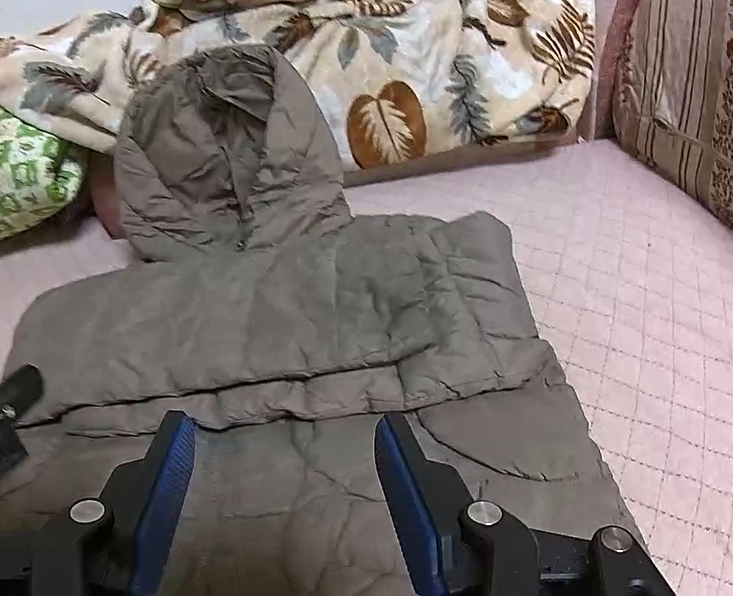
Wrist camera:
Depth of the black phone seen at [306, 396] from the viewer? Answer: I don't see the black phone anywhere in the frame.
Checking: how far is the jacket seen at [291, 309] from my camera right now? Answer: 36.5 cm
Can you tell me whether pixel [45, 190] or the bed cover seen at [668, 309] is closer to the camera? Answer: The bed cover seen at [668, 309]
